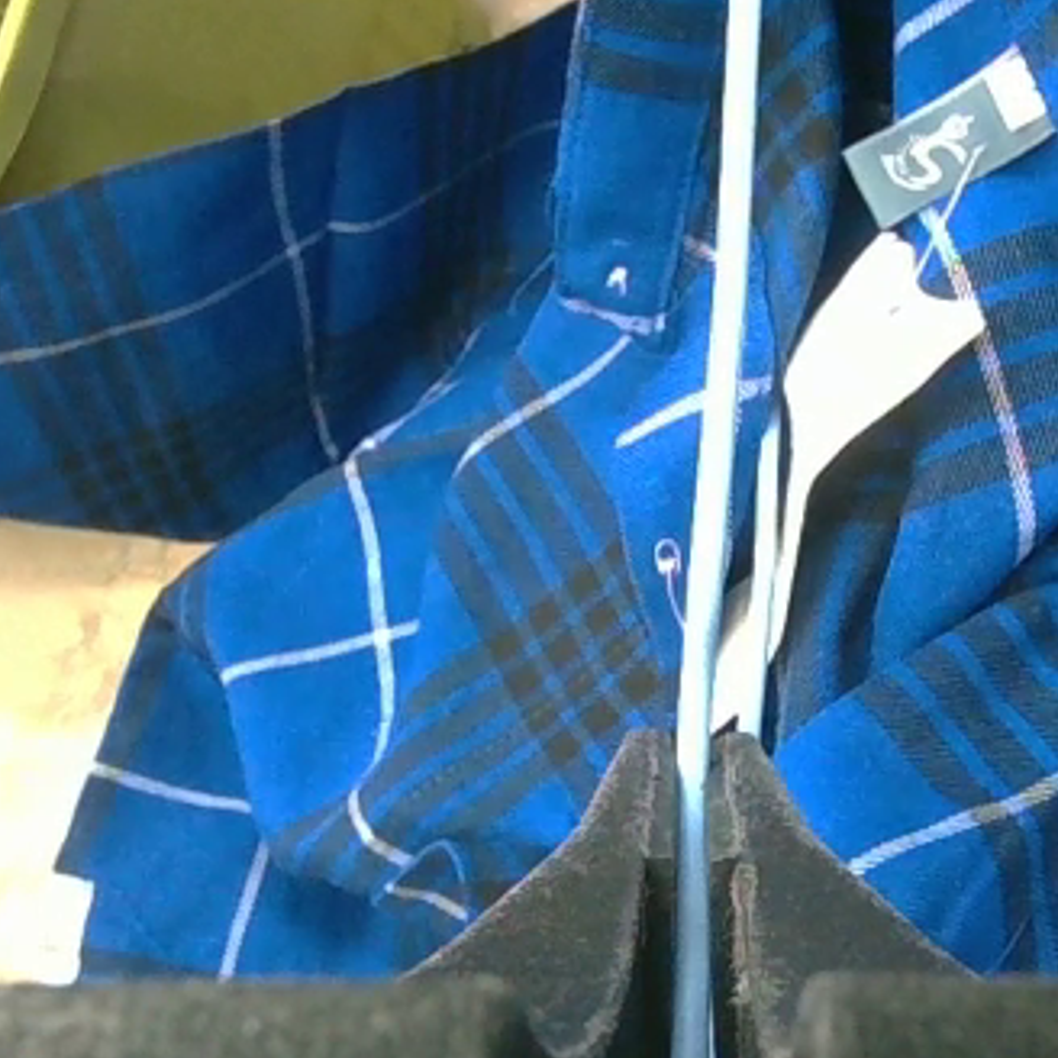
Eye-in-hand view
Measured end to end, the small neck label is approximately 1.3 in.
